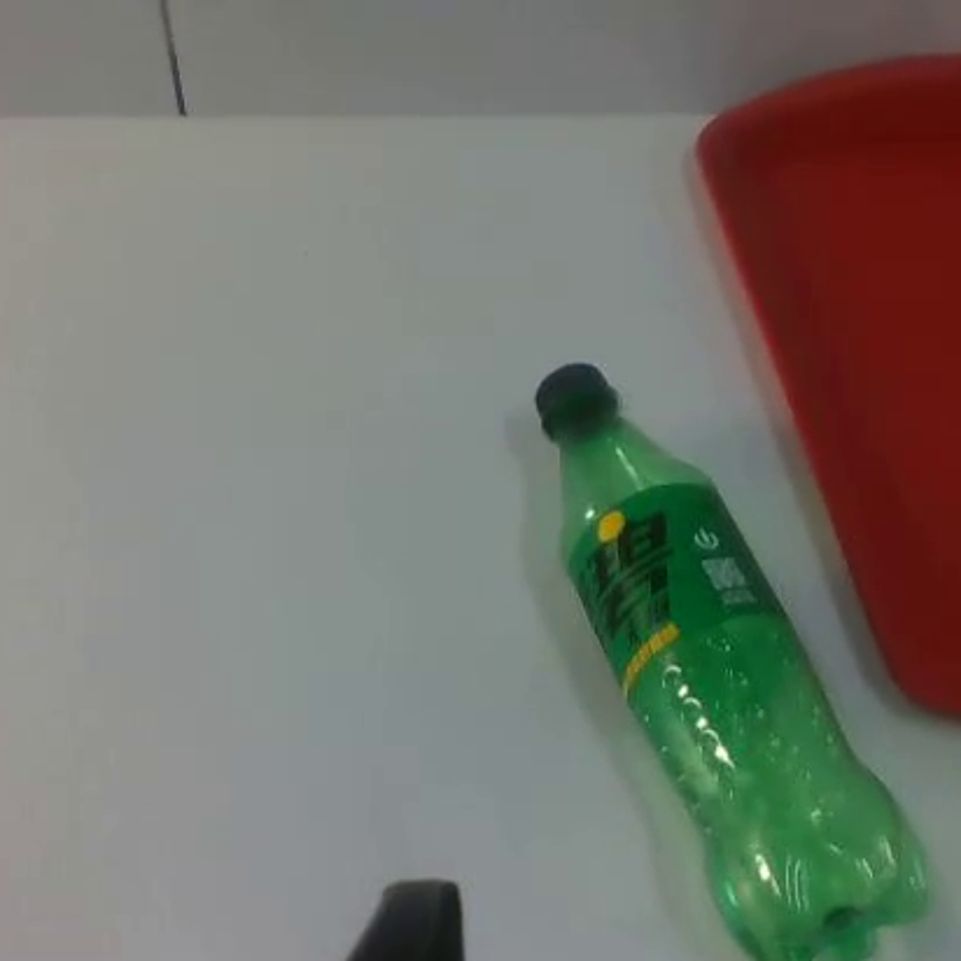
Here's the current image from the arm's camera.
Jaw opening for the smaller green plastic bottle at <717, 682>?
The smaller green plastic bottle at <717, 682>: about 0.059 metres.
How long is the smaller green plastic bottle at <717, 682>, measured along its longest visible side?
It measures roughly 0.241 metres.
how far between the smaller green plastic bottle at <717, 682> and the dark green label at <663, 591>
Just about 0.035 metres.
